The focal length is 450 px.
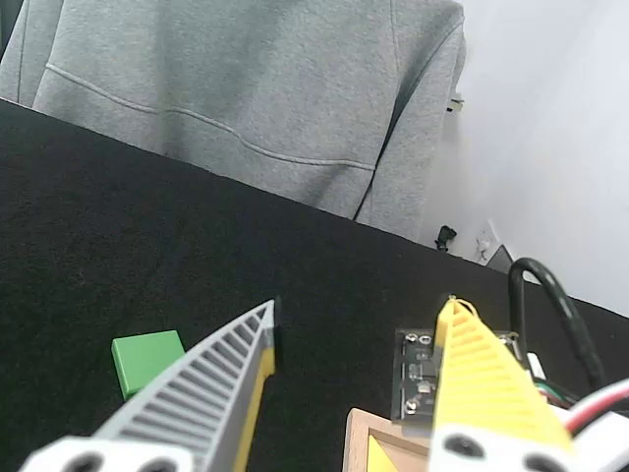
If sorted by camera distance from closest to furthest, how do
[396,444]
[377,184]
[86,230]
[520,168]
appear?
[396,444], [86,230], [377,184], [520,168]

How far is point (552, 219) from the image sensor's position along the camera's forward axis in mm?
890

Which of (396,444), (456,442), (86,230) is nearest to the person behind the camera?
(456,442)

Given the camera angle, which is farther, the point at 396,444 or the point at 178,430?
the point at 396,444

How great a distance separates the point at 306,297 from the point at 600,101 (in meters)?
0.826

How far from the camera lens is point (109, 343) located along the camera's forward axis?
0.249 meters

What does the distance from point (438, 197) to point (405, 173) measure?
0.775 m

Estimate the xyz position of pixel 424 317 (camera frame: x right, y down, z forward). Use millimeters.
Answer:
(98, 71, 367)

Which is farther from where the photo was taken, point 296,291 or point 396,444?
point 296,291

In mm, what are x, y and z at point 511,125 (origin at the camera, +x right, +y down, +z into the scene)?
(501, -255, 1085)

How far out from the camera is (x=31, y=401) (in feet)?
0.688

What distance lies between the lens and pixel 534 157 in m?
0.987

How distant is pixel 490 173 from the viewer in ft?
3.680

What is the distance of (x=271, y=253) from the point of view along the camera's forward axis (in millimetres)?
365

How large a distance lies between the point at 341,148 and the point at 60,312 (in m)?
0.329

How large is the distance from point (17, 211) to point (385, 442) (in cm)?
28.0

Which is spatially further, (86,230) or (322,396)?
(86,230)

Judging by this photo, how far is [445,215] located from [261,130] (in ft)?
2.797

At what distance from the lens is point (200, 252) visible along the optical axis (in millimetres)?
336

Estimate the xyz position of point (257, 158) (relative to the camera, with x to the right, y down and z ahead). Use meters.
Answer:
(-0.052, -0.082, 0.505)

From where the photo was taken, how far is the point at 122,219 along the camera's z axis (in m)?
0.335

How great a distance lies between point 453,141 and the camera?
1.190 metres

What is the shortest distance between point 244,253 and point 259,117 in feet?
0.638
